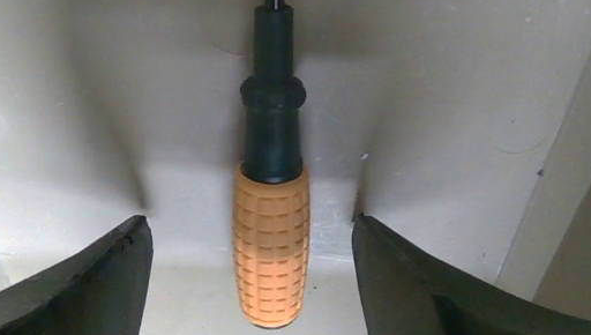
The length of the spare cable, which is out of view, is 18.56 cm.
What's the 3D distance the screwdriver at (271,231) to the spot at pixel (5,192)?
84 mm.

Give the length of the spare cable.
18.56 cm

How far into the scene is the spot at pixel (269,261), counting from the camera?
138 mm.

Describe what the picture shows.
A tool that looks like a screwdriver, with a black and orange handle, lies on a pale, slightly marked surface between two dark gripper fingers.

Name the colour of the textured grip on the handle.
Orange

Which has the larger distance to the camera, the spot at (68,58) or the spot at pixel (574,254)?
The spot at pixel (574,254).

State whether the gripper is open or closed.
Open

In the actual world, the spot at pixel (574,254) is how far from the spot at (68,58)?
150 mm.

